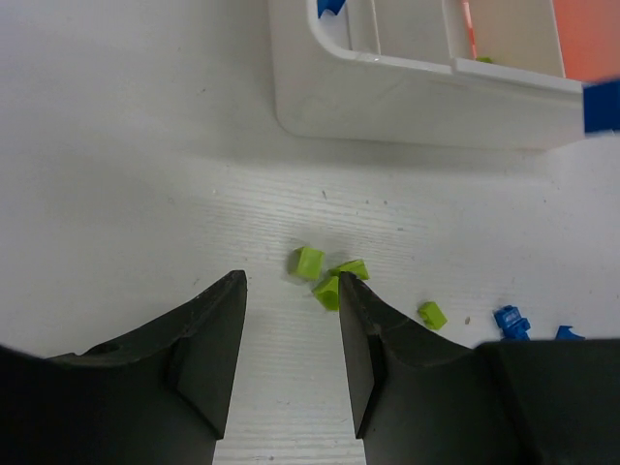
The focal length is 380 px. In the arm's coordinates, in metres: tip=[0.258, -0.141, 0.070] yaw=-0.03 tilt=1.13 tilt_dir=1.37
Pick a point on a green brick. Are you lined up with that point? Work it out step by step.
Green brick: pixel (431, 314)
Going straight down, the gripper lands at: (260, 291)
Gap right in the image ≈ 0.109 m
Gap up in the image ≈ -0.013 m
Image right, in the arm's axes = (cos(yaw), sin(yaw)) = (cos(-0.03), sin(-0.03)) = (1.000, -0.030)
Image up, in the arm's axes = (-sin(yaw), cos(yaw)) = (0.030, 1.000)
Move = gap right × image right + gap up × image up = 0.109 × (1.000, -0.030) + (-0.013) × (0.030, 1.000) = (0.109, -0.016) m
New position = tip + move = (0.258, -0.141) + (0.109, -0.016) = (0.367, -0.157) m
Length of the move = √(0.109² + (-0.016)²) = 0.110 m
Lined up (within 0.02 m)? 0.110 ≥ 0.02, so no
